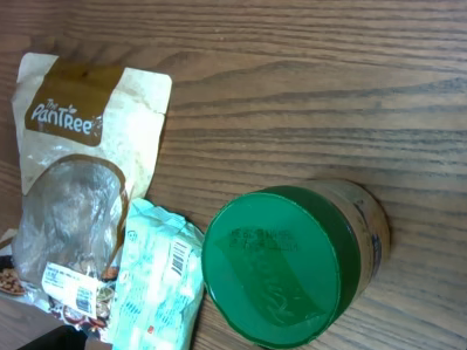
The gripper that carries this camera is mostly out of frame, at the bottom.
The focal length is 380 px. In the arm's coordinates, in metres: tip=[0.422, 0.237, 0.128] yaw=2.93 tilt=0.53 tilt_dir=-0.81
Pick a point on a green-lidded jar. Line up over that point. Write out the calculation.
Green-lidded jar: pixel (296, 246)
Spot straight below the gripper: (349, 281)
Offset right in the picture ≈ -0.019 m
Offset up in the picture ≈ 0.013 m
Picture right, in the arm's axes = (cos(yaw), sin(yaw)) = (cos(2.93), sin(2.93)) = (-0.978, 0.210)
Picture up, in the arm's axes = (-sin(yaw), cos(yaw)) = (-0.210, -0.978)
Move = offset right × picture right + offset up × picture up = -0.019 × (-0.978, 0.210) + 0.013 × (-0.210, -0.978) = (0.016, -0.017) m
New position = tip + move = (0.422, 0.237) + (0.016, -0.017) = (0.438, 0.220) m
Length of the move = √(0.016² + (-0.017)²) = 0.023 m
Lined up before the move (within 0.02 m)? 0.023 ≥ 0.02, so no
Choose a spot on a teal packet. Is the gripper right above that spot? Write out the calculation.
Teal packet: pixel (159, 285)
Spot straight below the gripper: (349, 281)
Offset right in the picture ≈ -0.159 m
Offset up in the picture ≈ -0.045 m
Picture right, in the arm's axes = (cos(yaw), sin(yaw)) = (cos(2.93), sin(2.93)) = (-0.978, 0.210)
Picture up, in the arm's axes = (-sin(yaw), cos(yaw)) = (-0.210, -0.978)
Move = offset right × picture right + offset up × picture up = -0.159 × (-0.978, 0.210) + (-0.045) × (-0.210, -0.978) = (0.165, 0.011) m
New position = tip + move = (0.422, 0.237) + (0.165, 0.011) = (0.587, 0.248) m
Length of the move = √(0.165² + 0.011²) = 0.165 m
Lined up (within 0.02 m)? 0.165 ≥ 0.02, so no
